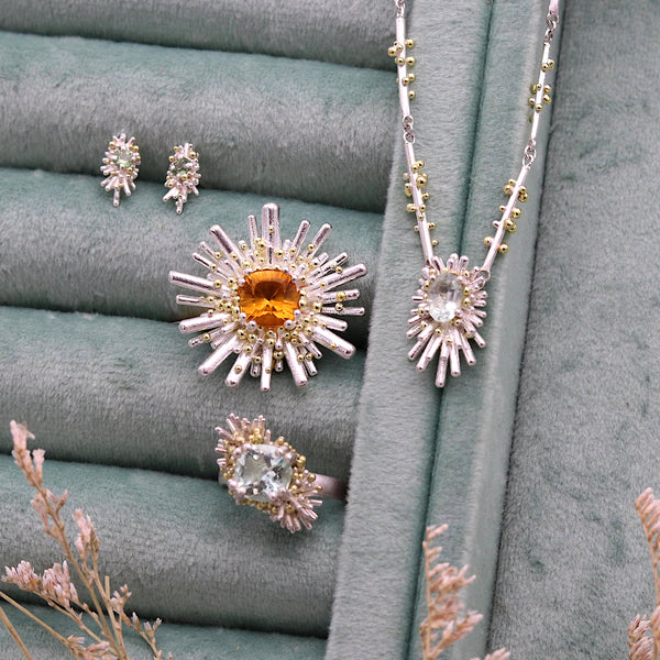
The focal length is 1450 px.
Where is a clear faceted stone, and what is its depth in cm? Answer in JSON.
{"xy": [262, 472], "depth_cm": 23.3}
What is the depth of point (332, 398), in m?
0.242
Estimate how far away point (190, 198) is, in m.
0.260
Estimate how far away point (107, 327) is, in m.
0.254
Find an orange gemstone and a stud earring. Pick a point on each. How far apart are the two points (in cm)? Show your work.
Orange gemstone: at (268, 297), depth: about 24.2 cm
Stud earring: at (120, 166), depth: about 25.9 cm
Offset across the image: about 3.6 cm
Depth offset = 25.9 - 24.2 = 1.7 cm
Straight-line distance = sqrt(offset across the image^2 + depth offset^2) = sqrt(3.6^2 + 1.7^2) = 4.0 cm
